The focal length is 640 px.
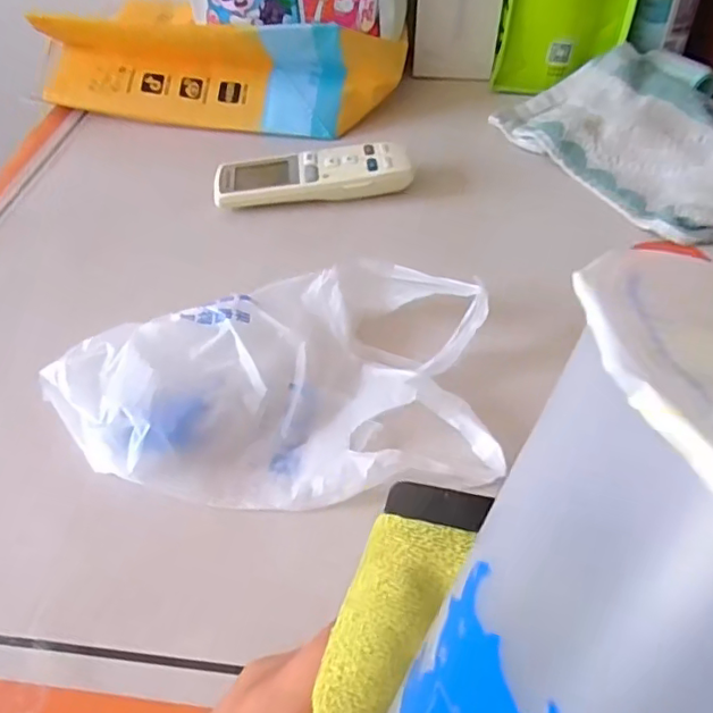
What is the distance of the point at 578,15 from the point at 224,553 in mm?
524

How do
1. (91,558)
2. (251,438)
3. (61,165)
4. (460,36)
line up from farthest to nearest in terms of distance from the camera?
1. (460,36)
2. (61,165)
3. (251,438)
4. (91,558)

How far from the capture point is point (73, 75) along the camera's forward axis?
1.898ft

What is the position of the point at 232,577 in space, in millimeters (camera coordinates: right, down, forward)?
(-61, 108, 312)

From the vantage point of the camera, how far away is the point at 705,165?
0.482m

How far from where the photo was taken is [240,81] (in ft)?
1.873

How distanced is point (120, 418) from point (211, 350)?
60mm

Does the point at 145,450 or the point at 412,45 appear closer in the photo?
the point at 145,450

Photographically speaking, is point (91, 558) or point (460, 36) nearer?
point (91, 558)

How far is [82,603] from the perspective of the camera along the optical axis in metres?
0.293

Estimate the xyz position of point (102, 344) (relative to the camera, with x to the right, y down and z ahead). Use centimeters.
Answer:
(-14.4, -0.7, 36.2)

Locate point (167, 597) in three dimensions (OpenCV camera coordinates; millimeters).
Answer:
(-90, 114, 302)

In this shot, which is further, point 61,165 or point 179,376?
point 61,165

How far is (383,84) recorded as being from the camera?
0.575m

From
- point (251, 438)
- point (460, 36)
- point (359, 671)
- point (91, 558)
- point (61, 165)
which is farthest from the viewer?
point (460, 36)

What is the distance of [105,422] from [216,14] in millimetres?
423

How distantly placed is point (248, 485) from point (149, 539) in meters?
0.053

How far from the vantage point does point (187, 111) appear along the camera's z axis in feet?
1.887

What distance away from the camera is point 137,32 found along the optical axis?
0.573m

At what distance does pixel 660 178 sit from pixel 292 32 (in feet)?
1.042

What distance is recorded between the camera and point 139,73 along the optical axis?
579 mm

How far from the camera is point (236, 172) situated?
50.5 cm

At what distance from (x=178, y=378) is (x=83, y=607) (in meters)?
0.117
